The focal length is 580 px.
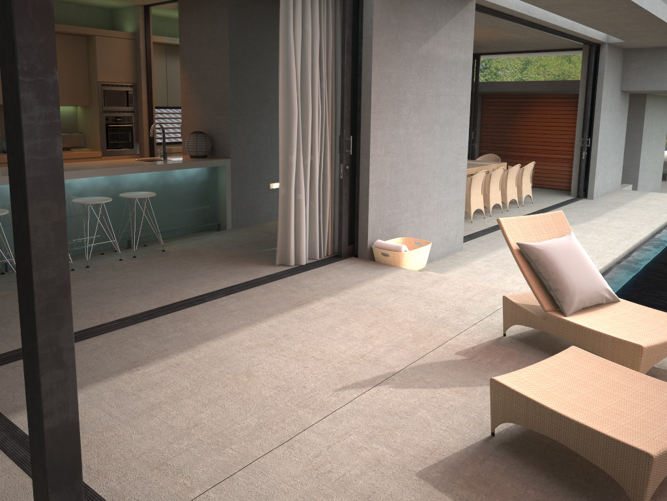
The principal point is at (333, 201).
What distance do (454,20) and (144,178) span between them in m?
4.08

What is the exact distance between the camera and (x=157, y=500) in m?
2.32

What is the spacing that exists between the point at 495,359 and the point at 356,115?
3093 millimetres

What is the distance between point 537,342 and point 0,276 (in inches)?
182

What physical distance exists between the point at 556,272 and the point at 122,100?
21.6 feet

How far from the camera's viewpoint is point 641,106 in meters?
15.3

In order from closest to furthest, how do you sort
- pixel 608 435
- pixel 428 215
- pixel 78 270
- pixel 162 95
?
pixel 608 435, pixel 78 270, pixel 428 215, pixel 162 95

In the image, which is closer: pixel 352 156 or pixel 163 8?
pixel 352 156

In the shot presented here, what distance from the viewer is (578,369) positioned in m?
2.94

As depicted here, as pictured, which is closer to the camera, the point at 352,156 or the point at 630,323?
the point at 630,323

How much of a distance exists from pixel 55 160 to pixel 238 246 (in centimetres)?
469

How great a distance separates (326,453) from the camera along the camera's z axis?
8.71 feet

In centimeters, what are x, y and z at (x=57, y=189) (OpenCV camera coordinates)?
(-89, -4, 186)

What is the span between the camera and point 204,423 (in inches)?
114

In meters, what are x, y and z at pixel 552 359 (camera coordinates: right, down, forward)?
(1.16, 0.83, 3.04)

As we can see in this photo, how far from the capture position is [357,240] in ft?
20.1

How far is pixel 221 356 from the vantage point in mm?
3671

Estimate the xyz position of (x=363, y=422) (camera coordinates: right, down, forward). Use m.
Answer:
(0.15, 1.12, 2.93)

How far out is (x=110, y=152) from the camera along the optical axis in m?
8.18

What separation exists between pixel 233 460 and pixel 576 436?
150 centimetres

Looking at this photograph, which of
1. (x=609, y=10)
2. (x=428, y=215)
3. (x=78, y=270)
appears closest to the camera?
(x=78, y=270)

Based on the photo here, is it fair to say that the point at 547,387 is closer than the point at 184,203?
Yes

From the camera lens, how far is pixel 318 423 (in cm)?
291
